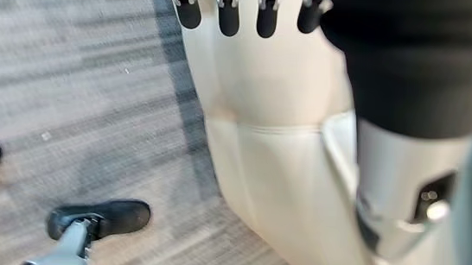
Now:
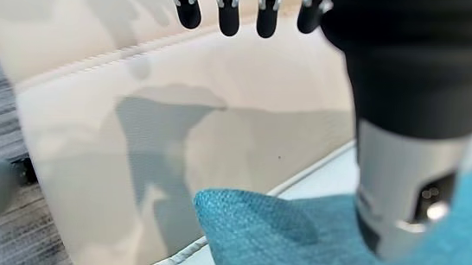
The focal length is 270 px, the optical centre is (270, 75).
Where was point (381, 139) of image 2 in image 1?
on the gripper
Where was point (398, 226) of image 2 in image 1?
on the gripper
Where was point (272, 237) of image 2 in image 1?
hidden
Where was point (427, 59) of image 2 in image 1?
on the gripper
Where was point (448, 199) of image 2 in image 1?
on the gripper
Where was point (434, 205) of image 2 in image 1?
on the gripper
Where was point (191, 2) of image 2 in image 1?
on the gripper
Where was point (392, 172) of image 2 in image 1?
on the gripper
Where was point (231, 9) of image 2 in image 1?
on the gripper
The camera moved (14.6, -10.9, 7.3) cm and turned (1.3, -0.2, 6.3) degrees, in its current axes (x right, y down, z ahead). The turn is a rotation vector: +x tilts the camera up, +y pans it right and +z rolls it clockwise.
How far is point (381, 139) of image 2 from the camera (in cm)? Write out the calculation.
Match in image 1: it moves with the camera, so can't triangulate
Depth ≈ 6.2 cm
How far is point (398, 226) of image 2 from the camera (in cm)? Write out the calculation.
Match in image 1: it moves with the camera, so can't triangulate
Depth ≈ 7.1 cm
